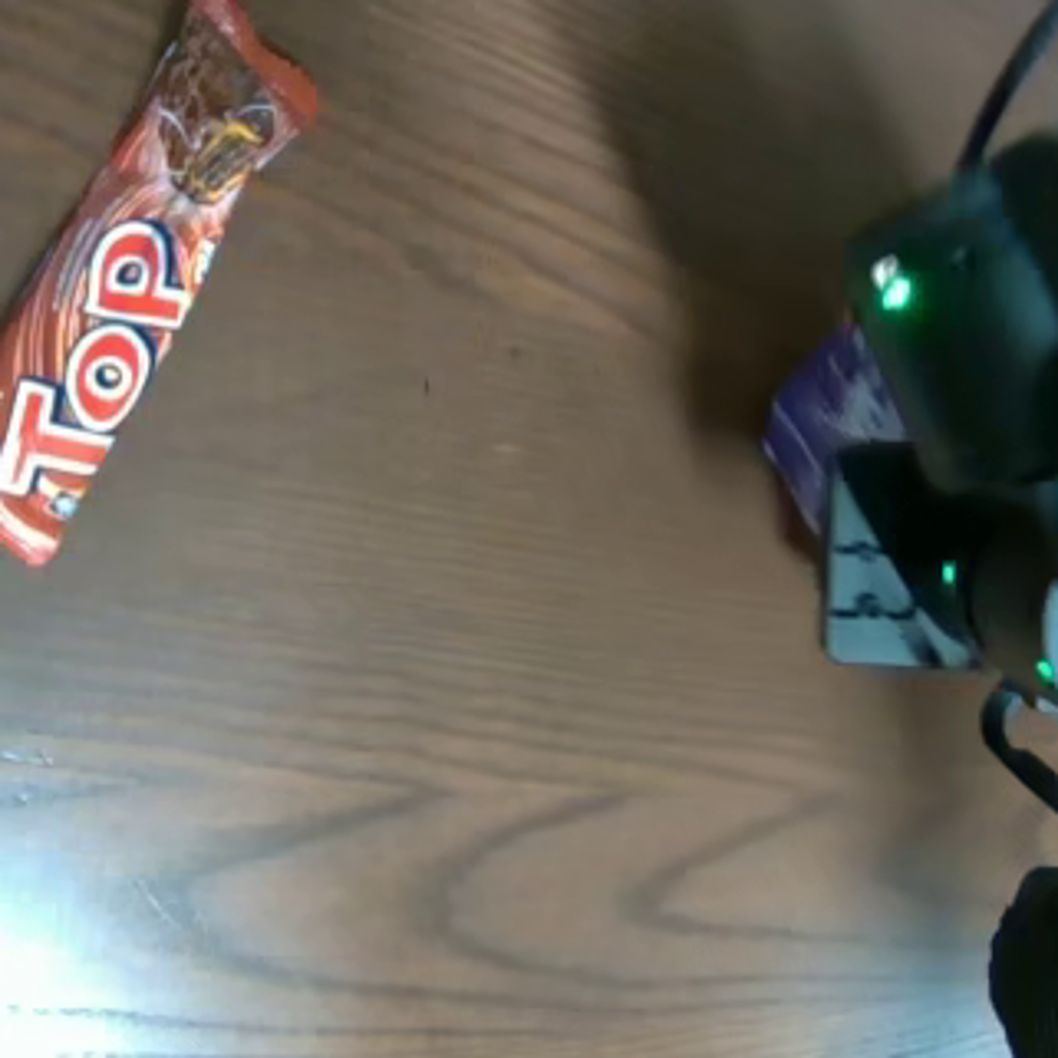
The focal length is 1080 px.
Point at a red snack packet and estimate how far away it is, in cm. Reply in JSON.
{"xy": [8, 459], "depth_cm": 30.1}
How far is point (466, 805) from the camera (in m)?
0.40
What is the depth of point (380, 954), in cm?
38.4
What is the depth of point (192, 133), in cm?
32.2
